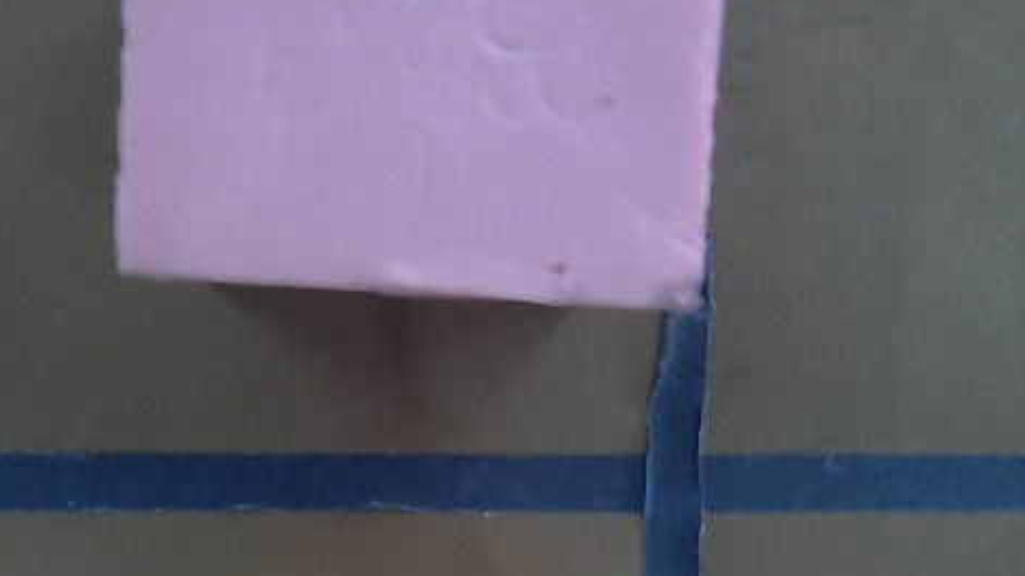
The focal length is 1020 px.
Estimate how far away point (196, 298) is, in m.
0.165
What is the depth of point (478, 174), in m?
0.107
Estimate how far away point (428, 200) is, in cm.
10.7
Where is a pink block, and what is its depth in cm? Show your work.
Location: (421, 60)
Opposite edges: (125, 51), (716, 72)
Span in pixels = √((716 - 125)² + (72 - 51)²) = 591 px
True span ≈ 6.2 cm
Depth = focal length × true span / span in pixels = 1020 × 6.2 / 591 = 10.7 cm
